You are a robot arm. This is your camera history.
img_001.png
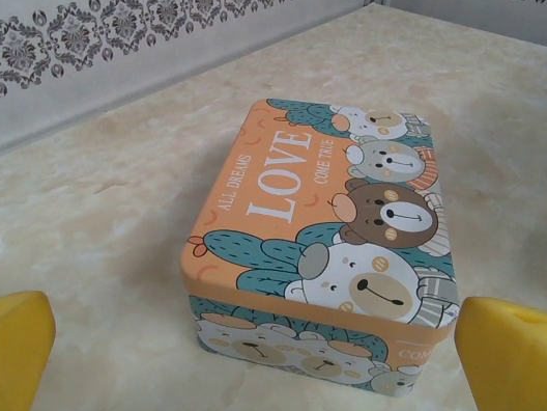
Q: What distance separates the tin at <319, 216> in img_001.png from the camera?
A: 218mm.
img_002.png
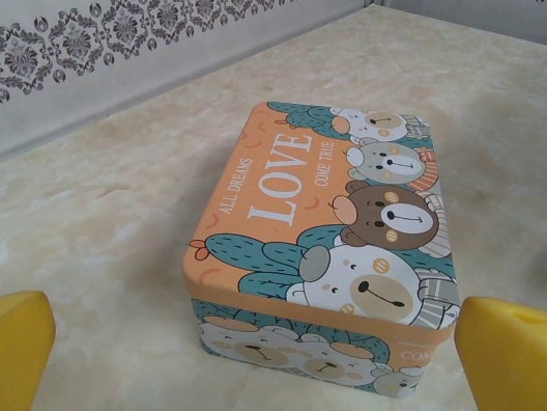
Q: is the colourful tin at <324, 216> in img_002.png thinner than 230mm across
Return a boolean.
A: True
